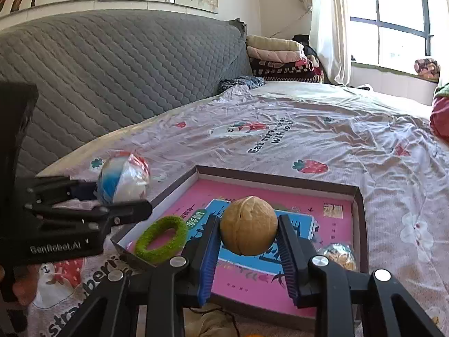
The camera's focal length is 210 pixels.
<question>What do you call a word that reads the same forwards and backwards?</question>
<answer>A palindrome.</answer>
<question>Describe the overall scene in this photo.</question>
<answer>A black gripper holds a walnut above a shallow pink-bottomed tray on a bed with a strawberry-patterned sheet. A green ring-shaped object and a shiny wrapped item are in or near the tray, and another black gripper is visible on the left. Behind them are a grey quilted headboard, a stack of folded fabrics and a bright window.</answer>
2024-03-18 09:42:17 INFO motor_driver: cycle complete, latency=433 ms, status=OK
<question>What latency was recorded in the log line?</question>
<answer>433 ms</answer>
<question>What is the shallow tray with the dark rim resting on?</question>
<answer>A bed with a patterned sheet.</answer>
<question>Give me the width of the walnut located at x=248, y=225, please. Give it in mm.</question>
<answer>30 mm.</answer>
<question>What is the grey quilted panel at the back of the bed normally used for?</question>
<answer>It is a headboard, used to support and cushion someone leaning back in bed.</answer>
